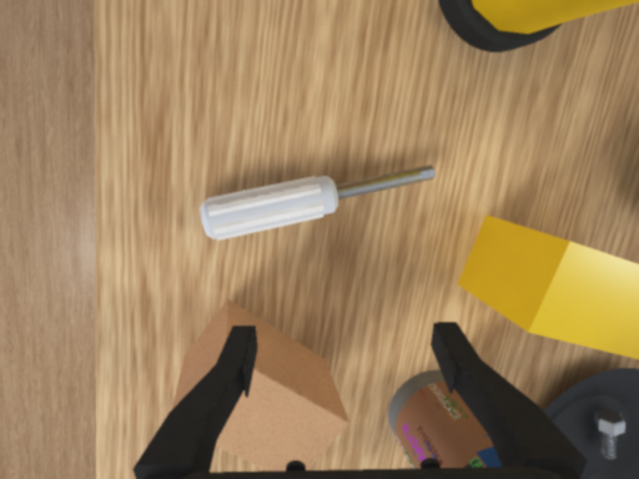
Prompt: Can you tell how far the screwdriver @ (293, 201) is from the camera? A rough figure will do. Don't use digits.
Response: two hundred twenty-two millimetres

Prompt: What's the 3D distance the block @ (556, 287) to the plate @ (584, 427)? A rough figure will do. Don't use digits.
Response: two hundred twenty-three millimetres

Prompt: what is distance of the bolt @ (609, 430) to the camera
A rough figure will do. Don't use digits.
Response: three hundred thirty-one millimetres

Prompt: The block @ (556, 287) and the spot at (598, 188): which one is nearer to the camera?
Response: the block @ (556, 287)

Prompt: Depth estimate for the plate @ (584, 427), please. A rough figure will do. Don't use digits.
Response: three hundred forty-seven millimetres

